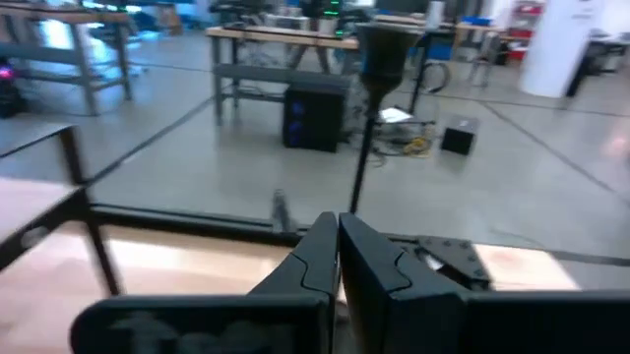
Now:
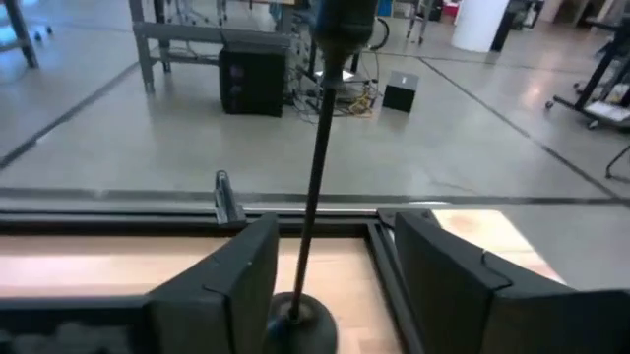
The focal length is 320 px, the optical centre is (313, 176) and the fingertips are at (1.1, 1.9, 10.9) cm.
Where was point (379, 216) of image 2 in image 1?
[418, 242]
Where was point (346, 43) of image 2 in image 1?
[385, 87]
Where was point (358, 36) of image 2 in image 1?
[392, 78]
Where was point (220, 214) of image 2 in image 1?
[276, 226]
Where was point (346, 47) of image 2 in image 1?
[384, 90]
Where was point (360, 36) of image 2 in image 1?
[394, 78]
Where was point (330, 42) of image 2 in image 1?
[372, 82]
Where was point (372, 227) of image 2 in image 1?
[411, 251]
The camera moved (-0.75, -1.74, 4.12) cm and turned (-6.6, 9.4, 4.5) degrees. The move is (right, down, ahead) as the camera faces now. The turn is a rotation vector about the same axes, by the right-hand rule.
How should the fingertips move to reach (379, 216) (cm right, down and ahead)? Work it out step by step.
Same point in image 1: (418, 242)
Lens distortion: small
With the camera's turn undone = (418, 242) rotated by (6.6, -9.4, -4.5) degrees = (364, 197)
Disparity in y = 197 − 216 = -19 px
Pixels from centre = 197 − 176 = 21 px
Depth = (focal length × move down − pixels from centre × move ahead) ÷ disparity = (320 × (-1.74) − 21 × 4.12) ÷ (-19) = (-556.8 − 86.52) ÷ (-19) = -643.32 ÷ (-19) = 33.9 cm
Right of the camera = (x − centre x) × depth ÷ focal length = (379 − 313) × 33.9 ÷ 320 = 7.0 cm
Down from the camera = (y − centre y) × depth ÷ focal length = (216 − 176) × 33.9 ÷ 320 = 4.2 cm
From the fingertips = (right, down, depth) − fingertips = (7.0, 4.2, 33.9) − (1.1, 1.9, 10.9) = (5.9, 2.3, 23.0) cm
Would the fingertips close on that exact spot? no
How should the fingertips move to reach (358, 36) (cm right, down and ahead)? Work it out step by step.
Same point in image 1: (392, 78)
Lens distortion: small
With the camera's turn undone = (392, 78) rotated by (6.6, -9.4, -4.5) degrees = (331, 35)
Disparity in x = 331 − 358 = -27 px
Pixels from centre = 331 − 313 = 18 px
Depth = (focal length × move right − pixels from centre × move ahead) ÷ disparity = (320 × (-0.75) − 18 × 4.12) ÷ (-27) = (-240 − 74.16) ÷ (-27) = -314.16 ÷ (-27) = 11.6 cm
Right of the camera = (x − centre x) × depth ÷ focal length = (358 − 313) × 11.6 ÷ 320 = 1.6 cm
Down from the camera = (y − centre y) × depth ÷ focal length = (36 − 176) × 11.6 ÷ 320 = -5.1 cm
From the fingertips = (right, down, depth) − fingertips = (1.6, -5.1, 11.6) − (1.1, 1.9, 10.9) = (0.5, -7.0, 0.7) cm
Would the fingertips close on that exact spot? no
